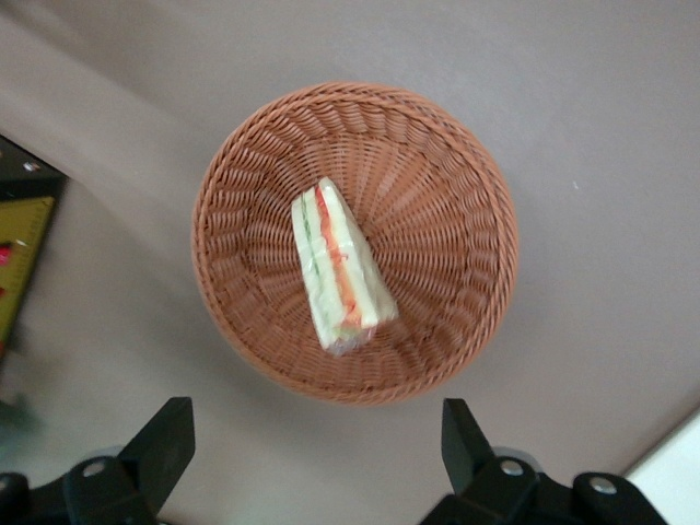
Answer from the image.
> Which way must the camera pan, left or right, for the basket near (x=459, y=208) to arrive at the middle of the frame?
right
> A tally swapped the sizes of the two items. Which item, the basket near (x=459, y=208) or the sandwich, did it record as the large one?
the sandwich
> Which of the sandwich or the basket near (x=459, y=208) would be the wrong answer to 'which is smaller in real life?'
the basket
